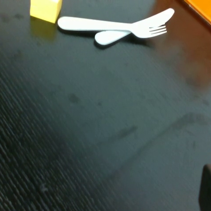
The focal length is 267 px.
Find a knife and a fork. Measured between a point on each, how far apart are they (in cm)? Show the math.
Knife: pixel (111, 37), depth ≈ 39.4 cm
Fork: pixel (107, 25), depth ≈ 39.8 cm
Gap in the image plane ≈ 2.1 cm
Depth gap = 39.8 − 39.4 = 0.4 cm
Straight-line distance = √(gap in the image plane² + depth gap²) = √(2.1² + 0.4²) = 2.1 cm
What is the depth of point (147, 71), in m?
0.384
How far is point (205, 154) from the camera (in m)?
0.342
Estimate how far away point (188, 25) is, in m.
0.467
